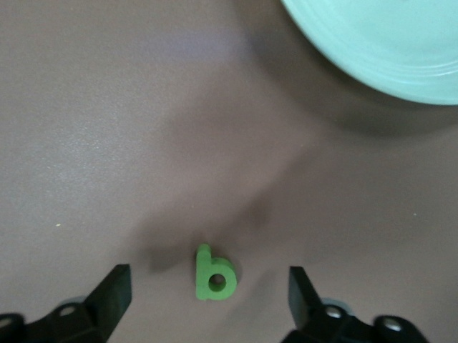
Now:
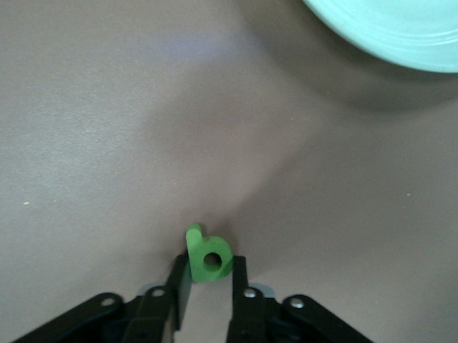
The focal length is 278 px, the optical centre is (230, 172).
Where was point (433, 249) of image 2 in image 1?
[440, 266]
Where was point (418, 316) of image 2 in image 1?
[428, 332]
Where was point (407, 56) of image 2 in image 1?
[409, 89]
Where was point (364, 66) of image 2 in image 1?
[369, 94]
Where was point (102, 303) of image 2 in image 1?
on the gripper
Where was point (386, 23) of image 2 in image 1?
[389, 57]
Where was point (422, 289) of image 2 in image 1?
[431, 305]
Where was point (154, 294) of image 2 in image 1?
on the gripper
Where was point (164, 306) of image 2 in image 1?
on the gripper
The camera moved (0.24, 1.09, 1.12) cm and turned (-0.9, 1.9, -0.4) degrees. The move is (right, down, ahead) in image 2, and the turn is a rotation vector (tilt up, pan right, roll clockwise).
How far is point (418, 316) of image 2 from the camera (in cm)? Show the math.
In image 1: (428, 332)
Lens distortion: small
With the camera's turn undone = (428, 332) rotated by (0.9, -1.9, 0.4) degrees = (412, 324)
Parallax in y = 324 − 316 = 8 px, too small to triangulate
Depth ≈ 18.3 cm
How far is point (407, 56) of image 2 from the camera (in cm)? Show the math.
In image 1: (409, 89)
Lens distortion: small
With the camera's turn undone = (409, 89) rotated by (0.9, -1.9, 0.4) degrees = (398, 87)
Parallax in y = 87 − 56 = 31 px
Pixels from centre = 87 − 172 = -85 px
Depth = (focal length × move down − pixels from centre × move ahead) ÷ parallax = (278 × 1.09 − (-85) × 1.12) ÷ 31 = (303.02 − (-95.2)) ÷ 31 = 398.22 ÷ 31 = 12.8 cm
